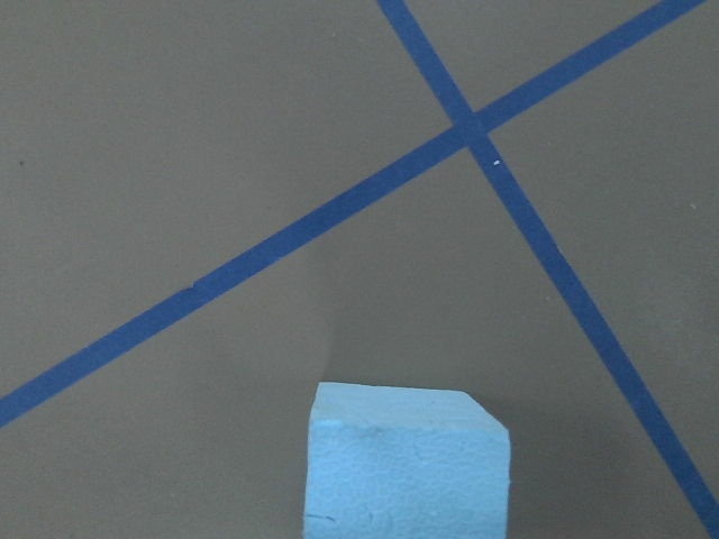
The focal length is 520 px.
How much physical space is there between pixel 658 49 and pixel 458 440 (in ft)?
0.611

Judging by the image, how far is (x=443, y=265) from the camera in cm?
21.3

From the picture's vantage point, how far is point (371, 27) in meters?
0.215

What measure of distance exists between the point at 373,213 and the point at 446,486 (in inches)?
4.24

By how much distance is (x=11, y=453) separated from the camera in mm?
203

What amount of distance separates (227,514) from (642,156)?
0.224 m

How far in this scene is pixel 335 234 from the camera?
0.211m

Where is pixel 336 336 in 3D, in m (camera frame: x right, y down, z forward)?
(-0.009, 0.026, 0.210)

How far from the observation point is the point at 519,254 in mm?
214

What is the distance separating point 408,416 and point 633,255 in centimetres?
12.3

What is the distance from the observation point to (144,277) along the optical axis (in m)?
0.208

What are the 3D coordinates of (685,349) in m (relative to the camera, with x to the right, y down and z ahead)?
(0.135, 0.032, 0.215)

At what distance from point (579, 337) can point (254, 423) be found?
0.136m

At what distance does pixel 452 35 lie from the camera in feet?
0.710

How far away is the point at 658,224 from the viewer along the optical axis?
21.7 cm

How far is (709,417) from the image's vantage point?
0.215 m

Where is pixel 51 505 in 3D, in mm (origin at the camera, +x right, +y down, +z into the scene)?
(-121, 92, 203)

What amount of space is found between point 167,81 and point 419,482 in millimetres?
178
